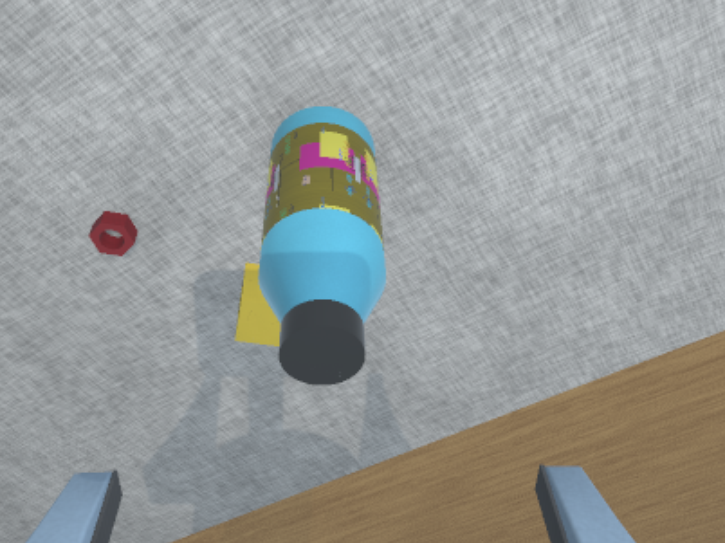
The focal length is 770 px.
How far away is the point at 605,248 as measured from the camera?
410mm

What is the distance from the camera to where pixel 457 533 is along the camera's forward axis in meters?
2.02

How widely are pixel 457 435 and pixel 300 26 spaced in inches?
59.83

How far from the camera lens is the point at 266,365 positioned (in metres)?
0.46

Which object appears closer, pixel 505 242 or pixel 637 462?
pixel 505 242

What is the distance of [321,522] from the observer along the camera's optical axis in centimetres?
196.3

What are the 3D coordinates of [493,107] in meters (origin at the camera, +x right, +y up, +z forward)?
(0.059, 0.075, 0.354)

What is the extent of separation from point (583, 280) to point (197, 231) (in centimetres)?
20.9

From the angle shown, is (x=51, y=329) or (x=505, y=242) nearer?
(x=505, y=242)

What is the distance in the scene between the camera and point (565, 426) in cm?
174.1

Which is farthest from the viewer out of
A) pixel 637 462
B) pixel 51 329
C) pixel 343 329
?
pixel 637 462

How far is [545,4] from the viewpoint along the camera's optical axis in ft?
1.06

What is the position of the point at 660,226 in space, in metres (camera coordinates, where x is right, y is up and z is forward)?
(0.155, 0.023, 0.402)

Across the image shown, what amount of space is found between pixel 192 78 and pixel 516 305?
0.704 ft

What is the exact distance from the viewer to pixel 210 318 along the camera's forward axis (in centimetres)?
43.3

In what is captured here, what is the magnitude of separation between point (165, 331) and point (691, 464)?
1734mm

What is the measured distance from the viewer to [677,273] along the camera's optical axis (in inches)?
16.68

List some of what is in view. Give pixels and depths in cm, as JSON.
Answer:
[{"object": "nut", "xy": [109, 240], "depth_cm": 38.9}, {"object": "bottle", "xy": [321, 242], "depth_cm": 27.8}, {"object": "cube", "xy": [255, 312], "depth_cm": 39.1}]
